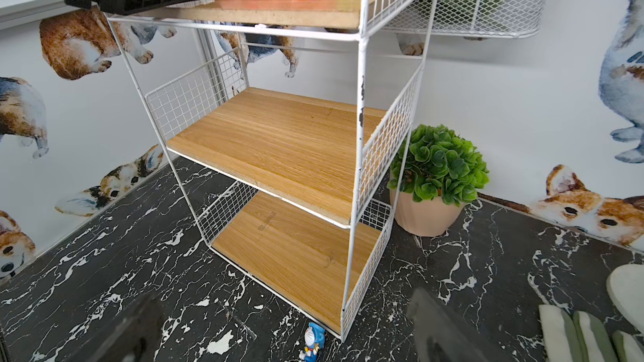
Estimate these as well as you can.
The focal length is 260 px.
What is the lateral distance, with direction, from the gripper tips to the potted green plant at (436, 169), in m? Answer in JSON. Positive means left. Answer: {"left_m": -0.218}
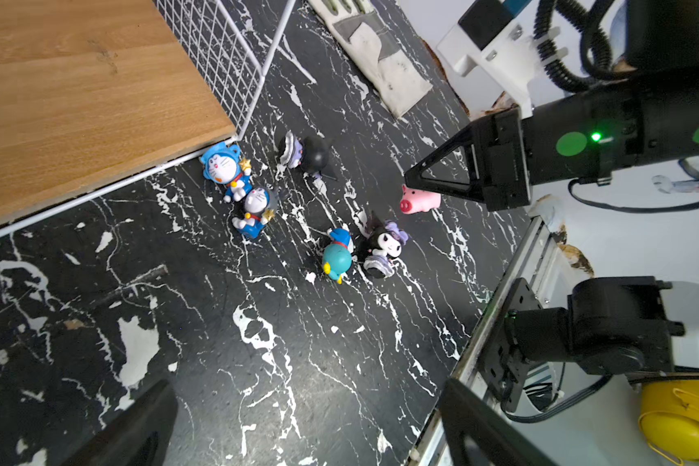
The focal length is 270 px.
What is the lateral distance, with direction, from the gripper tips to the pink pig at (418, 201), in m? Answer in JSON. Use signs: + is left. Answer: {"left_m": -0.113}
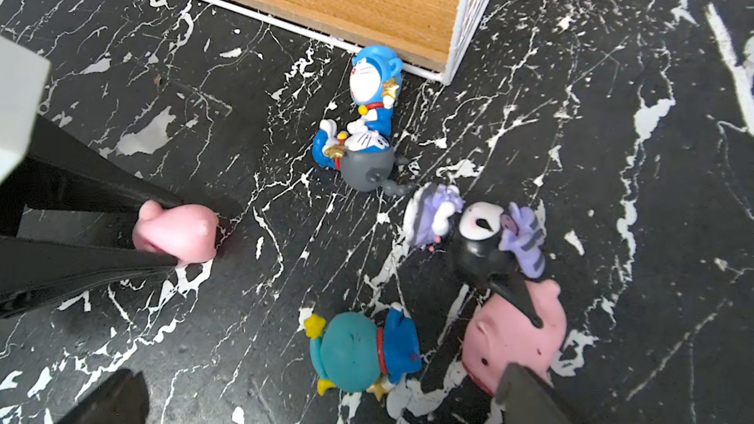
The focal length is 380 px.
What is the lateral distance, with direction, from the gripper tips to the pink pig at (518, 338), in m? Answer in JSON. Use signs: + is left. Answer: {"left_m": -0.076}
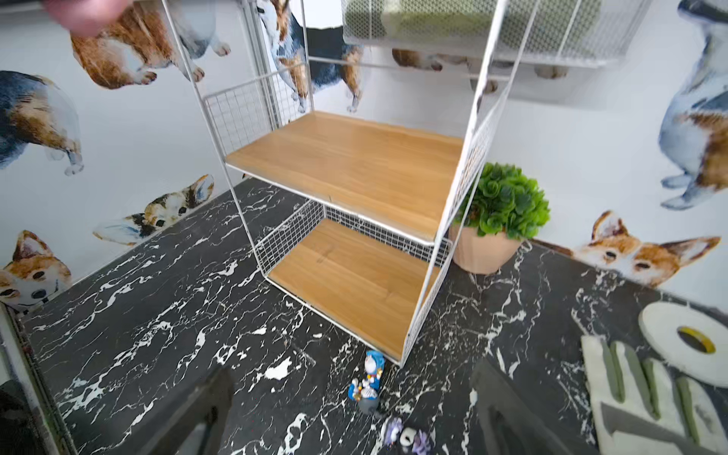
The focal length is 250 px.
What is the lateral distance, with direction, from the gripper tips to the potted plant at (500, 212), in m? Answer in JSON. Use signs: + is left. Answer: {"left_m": -0.216}
